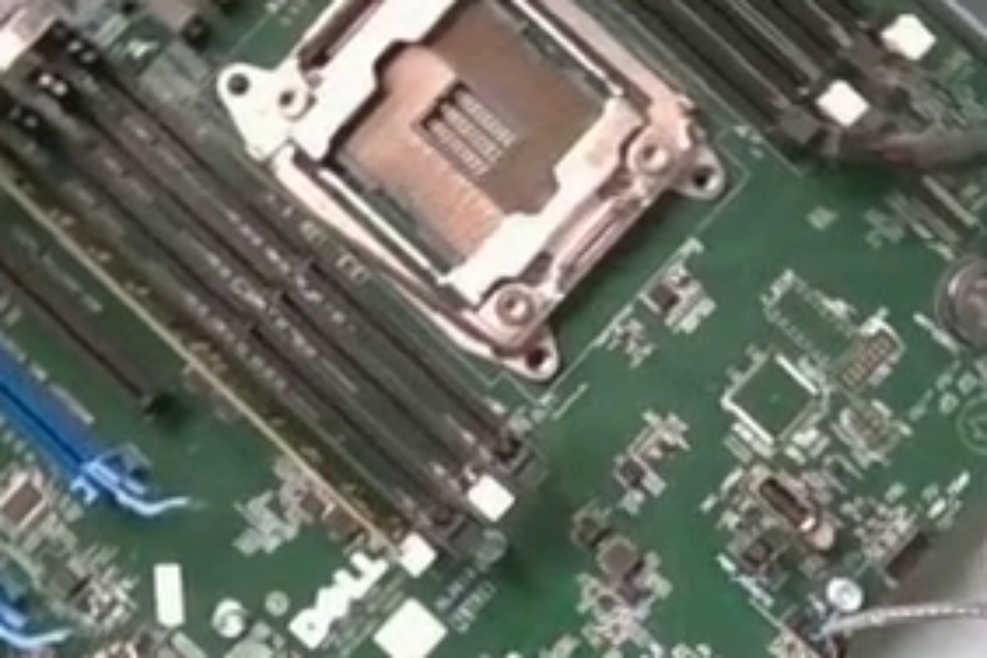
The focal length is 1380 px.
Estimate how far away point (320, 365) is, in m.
0.318
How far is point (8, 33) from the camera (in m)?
0.306
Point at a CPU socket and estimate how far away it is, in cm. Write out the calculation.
Pixel: (467, 124)
Endpoints: (332, 5), (605, 252)
Size in pixels = √((605 − 332)² + (252 − 5)²) = 368 px
True size ≈ 8.4 cm
Depth = focal length × true size / size in pixels = 1380 × 8.4 / 368 = 31.5 cm
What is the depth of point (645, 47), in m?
0.317
